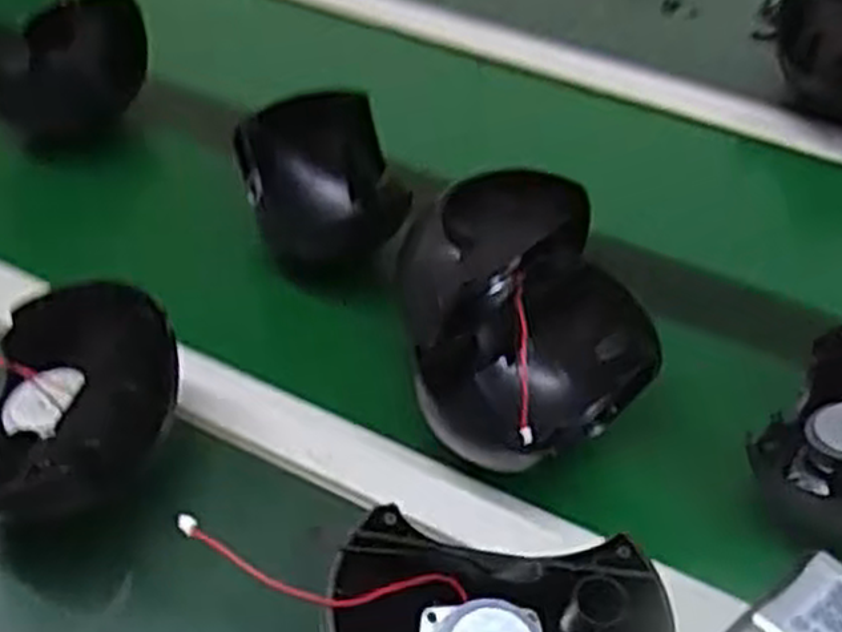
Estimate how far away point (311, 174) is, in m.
0.615
